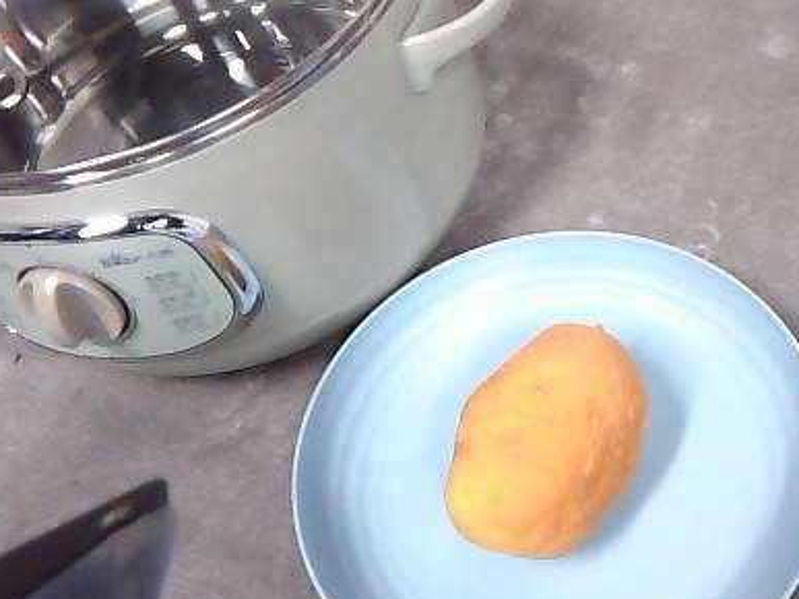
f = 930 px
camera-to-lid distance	18.4in
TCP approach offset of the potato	6.2in
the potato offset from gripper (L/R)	0.6in to the right
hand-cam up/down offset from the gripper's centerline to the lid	1.8in up
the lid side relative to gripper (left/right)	left
